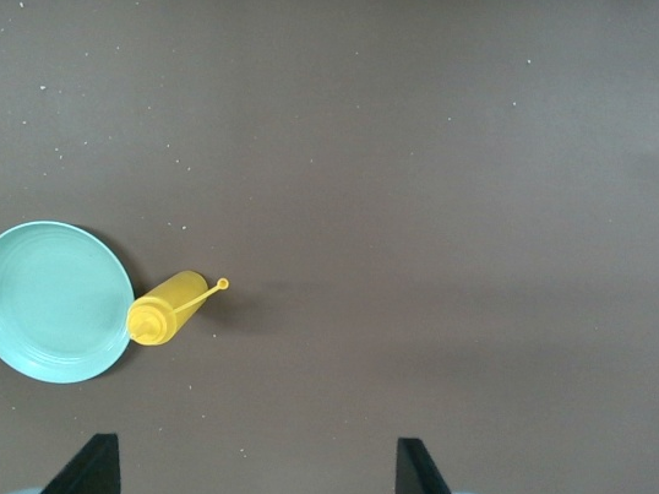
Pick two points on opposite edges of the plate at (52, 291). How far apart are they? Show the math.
Real size ≈ 19.6 cm
Edge pixels: (41, 380), (61, 224)
Size in pixels = √((61 − 41)² + (380 − 224)²) = 157 px
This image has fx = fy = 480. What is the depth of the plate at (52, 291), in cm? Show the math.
Depth = focal length × real size / size in pixels = 480 × 19.6 / 157 = 59.9 cm
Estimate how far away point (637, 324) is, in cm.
56.1
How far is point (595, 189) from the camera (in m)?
0.54
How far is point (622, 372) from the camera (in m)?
0.57
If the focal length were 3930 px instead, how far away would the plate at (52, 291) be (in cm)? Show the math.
Depth = focal length × real size / size in pixels = 3930 × 19.6 / 157 = 490.6 cm
